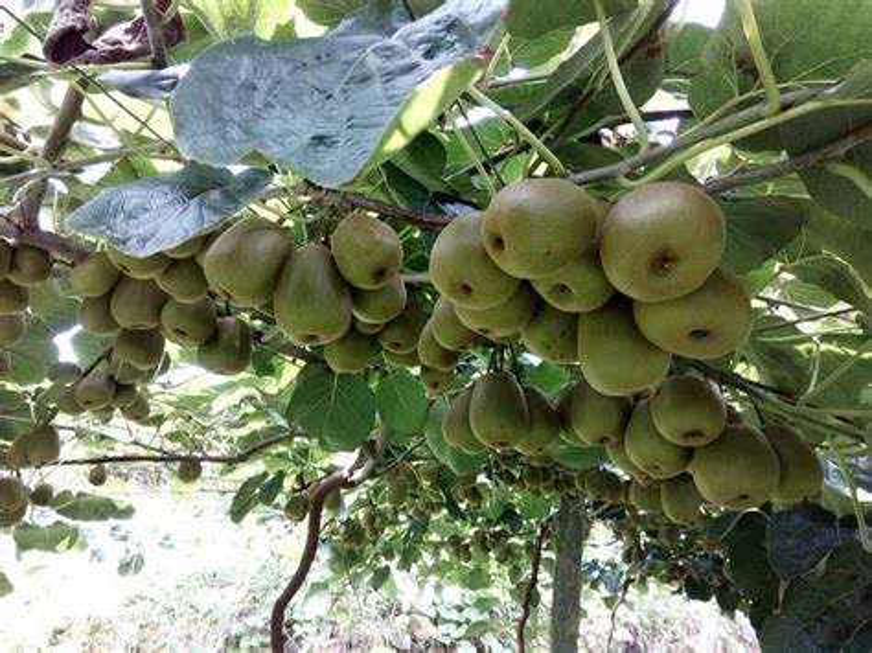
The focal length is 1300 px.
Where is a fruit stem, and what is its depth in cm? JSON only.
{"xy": [519, 129], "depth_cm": 60.7}
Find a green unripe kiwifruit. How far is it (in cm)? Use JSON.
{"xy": [663, 241], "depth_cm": 55.9}
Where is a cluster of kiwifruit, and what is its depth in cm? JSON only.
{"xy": [593, 278], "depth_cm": 59.7}
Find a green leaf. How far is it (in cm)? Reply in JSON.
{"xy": [168, 206], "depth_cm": 64.7}
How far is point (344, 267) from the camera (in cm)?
70.2
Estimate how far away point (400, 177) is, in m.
0.773
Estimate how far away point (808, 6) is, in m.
0.617
